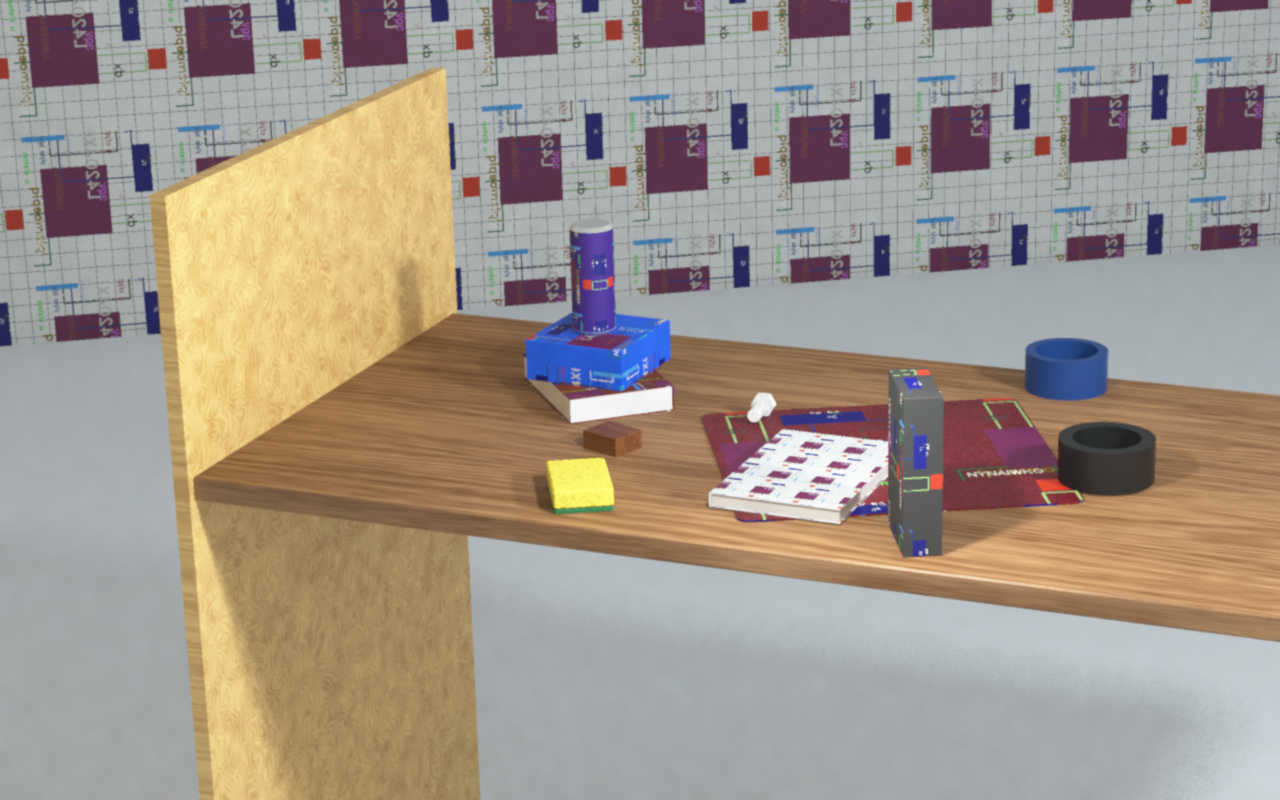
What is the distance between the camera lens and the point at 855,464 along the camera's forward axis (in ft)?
10.34

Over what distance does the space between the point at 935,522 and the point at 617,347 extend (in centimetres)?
59.0

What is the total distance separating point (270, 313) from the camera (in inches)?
131.80

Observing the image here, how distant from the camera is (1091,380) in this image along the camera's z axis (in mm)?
3397

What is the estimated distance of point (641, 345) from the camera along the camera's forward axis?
341.1cm

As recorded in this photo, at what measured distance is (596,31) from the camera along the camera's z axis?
6.60 metres

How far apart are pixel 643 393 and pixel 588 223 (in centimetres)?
21.6

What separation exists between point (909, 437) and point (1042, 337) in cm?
359.1

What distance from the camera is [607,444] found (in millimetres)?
3252

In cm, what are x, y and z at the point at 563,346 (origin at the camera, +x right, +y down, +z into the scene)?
(-9.2, -6.4, 339.3)

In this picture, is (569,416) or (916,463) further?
(569,416)

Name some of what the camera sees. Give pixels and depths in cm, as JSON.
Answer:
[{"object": "box", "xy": [598, 353], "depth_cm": 337.4}]

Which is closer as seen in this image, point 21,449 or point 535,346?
point 535,346

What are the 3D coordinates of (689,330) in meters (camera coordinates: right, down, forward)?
(0.115, -0.161, 6.541)

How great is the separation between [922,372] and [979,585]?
0.777 ft

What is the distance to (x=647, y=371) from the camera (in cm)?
343.5

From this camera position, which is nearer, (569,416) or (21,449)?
(569,416)

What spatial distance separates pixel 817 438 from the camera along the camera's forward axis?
10.620ft
